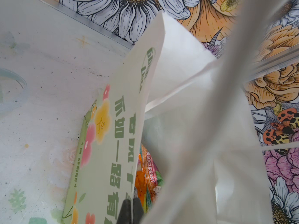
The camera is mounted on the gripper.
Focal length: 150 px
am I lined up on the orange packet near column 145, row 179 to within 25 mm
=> no
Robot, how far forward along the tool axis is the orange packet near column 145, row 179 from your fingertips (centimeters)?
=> 7.5
